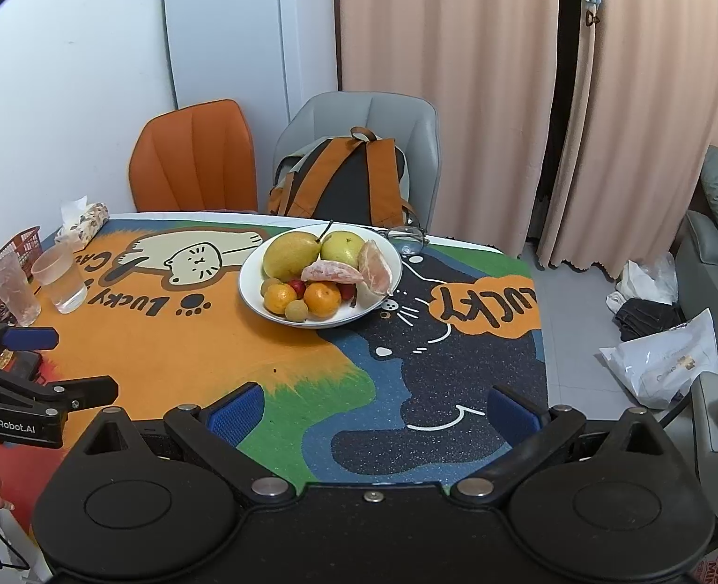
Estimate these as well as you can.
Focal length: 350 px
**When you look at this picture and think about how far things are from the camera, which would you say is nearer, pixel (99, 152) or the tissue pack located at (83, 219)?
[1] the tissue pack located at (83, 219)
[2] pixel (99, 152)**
[1] the tissue pack located at (83, 219)

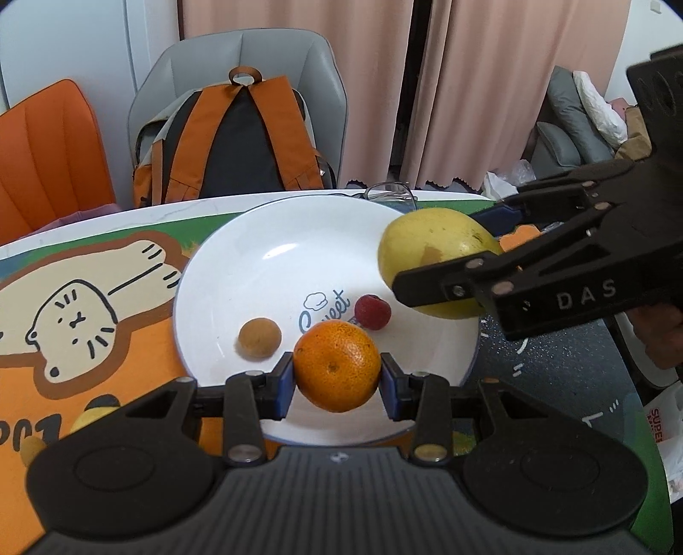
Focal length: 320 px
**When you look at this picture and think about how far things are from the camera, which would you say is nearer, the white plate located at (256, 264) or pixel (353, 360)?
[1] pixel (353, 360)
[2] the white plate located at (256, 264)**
[1] pixel (353, 360)

